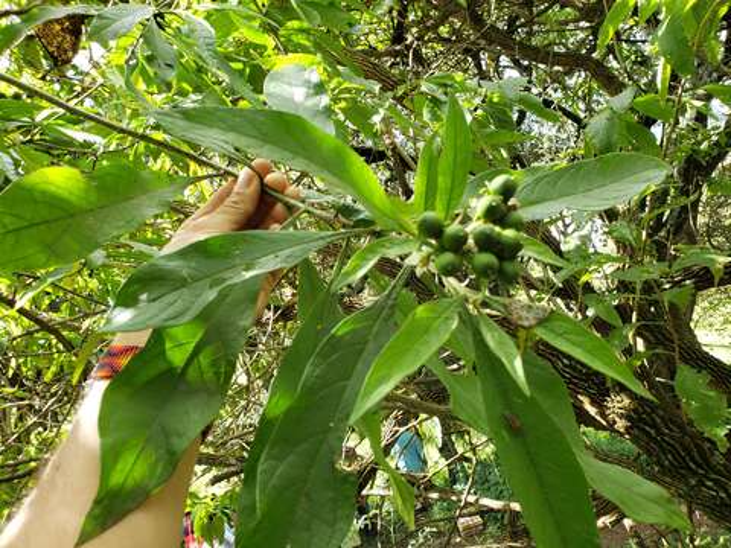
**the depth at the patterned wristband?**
Maybe 0.707 m.

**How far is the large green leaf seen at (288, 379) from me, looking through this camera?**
Approximately 0.618 m.

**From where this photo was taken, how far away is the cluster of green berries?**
It's roughly 0.546 m from the lens.

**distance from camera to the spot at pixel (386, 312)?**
Close to 0.593 m.

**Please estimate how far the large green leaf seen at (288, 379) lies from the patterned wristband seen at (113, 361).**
Estimated: 0.159 m.

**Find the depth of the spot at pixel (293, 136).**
Around 0.571 m.

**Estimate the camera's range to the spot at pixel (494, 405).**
Roughly 0.554 m.

